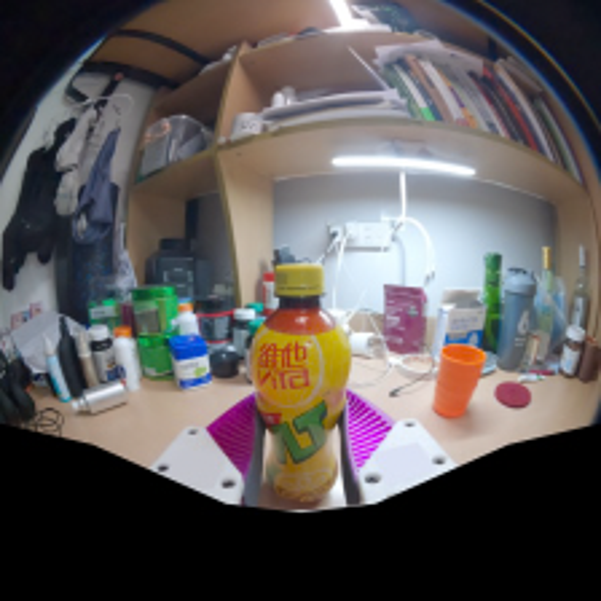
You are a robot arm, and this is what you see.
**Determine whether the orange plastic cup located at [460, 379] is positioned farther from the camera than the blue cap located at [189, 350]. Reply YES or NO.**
NO.

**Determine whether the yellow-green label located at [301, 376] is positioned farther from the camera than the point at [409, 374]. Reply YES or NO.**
NO.

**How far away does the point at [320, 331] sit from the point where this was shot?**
Approximately 9.9 centimetres.

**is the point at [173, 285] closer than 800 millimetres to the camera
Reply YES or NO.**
YES.

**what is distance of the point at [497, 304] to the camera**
Approximately 40.4 centimetres.

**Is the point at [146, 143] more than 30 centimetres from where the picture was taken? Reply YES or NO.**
YES.

